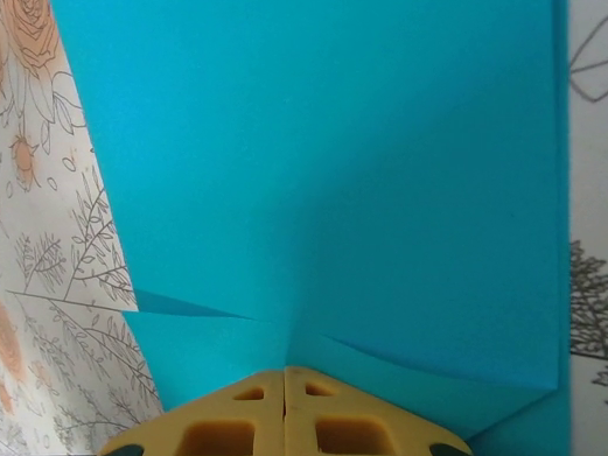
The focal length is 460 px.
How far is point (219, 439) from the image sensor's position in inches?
2.88

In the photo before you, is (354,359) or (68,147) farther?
(68,147)

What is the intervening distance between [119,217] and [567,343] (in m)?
0.104

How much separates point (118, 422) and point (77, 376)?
0.028m

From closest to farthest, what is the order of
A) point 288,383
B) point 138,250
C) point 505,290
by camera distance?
point 505,290 < point 288,383 < point 138,250

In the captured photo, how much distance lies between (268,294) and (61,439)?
17.6 centimetres

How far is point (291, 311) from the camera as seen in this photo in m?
0.088

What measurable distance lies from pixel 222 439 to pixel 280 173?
45 mm

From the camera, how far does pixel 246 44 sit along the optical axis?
79mm

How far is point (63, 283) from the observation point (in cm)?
15.7

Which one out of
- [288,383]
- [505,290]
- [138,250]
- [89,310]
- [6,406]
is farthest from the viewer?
[6,406]

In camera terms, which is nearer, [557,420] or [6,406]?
[557,420]

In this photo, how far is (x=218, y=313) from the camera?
0.103 meters

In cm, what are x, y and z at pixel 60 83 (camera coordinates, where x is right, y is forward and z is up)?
(-6.7, 12.3, 4.0)

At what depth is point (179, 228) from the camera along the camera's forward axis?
10.5cm

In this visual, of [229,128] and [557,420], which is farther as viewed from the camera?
[229,128]

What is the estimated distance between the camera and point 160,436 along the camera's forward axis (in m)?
0.066

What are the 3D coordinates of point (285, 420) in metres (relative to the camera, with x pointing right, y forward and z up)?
(-0.003, 0.071, -0.030)

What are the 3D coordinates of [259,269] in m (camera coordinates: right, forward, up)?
(-0.009, 0.091, -0.008)

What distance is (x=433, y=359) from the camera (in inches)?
2.80

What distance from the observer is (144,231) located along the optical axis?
0.115 meters

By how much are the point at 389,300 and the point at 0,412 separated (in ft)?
0.969

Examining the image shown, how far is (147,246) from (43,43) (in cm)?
6.5
